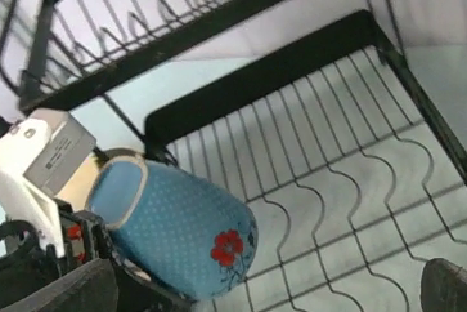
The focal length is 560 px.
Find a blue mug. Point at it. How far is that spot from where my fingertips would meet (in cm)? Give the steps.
Where the fingertips would meet: at (265, 271), depth ≈ 14.9 cm
Blue mug: at (182, 226), depth ≈ 35.4 cm
Ahead = object depth - fingertip depth = 35.4 - 14.9 = 20.5 cm
Right of the fingertips ≈ -5.4 cm
Down from the fingertips ≈ -0.4 cm
Straight-line distance = √(ahead² + right² + down²) = √(20.5² + (-5.4)² + (-0.4)²) = 21.2 cm
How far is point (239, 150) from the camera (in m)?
0.616
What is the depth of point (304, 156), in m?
0.564
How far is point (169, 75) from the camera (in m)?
0.818
